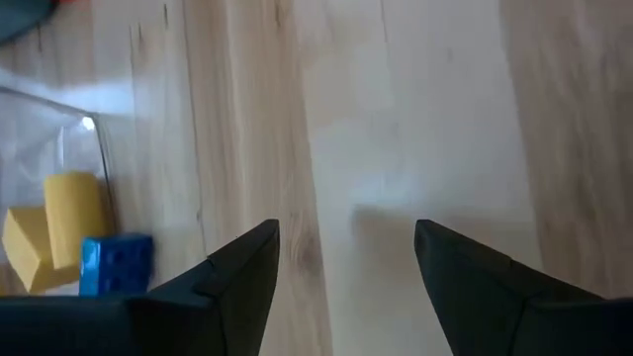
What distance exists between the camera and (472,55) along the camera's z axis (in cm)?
12.4

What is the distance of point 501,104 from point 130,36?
0.238 meters

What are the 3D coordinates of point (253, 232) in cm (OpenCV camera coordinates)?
(-1.9, 1.5, 9.3)

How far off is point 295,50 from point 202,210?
4.02 inches

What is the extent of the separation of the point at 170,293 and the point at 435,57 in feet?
0.412

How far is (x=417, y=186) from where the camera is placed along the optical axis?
13.2 cm

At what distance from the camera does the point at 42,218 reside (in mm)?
230

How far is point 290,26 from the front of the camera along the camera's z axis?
0.533ft

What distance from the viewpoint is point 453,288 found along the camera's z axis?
3.21 inches

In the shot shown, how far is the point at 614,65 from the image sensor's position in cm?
10.4

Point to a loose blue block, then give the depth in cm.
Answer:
(117, 266), 18.7 cm

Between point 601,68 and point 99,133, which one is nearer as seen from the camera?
point 601,68

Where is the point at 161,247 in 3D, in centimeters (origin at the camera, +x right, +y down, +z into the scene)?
(-9.8, 4.1, 19.9)

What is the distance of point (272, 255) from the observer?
95 mm

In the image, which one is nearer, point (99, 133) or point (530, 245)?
point (530, 245)

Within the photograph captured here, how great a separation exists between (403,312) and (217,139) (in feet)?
0.430

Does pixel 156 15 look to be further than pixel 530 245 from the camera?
Yes

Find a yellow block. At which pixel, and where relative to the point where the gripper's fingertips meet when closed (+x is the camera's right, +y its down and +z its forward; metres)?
[59,227], offset (-0.178, 0.011, 0.095)

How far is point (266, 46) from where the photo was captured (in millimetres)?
168
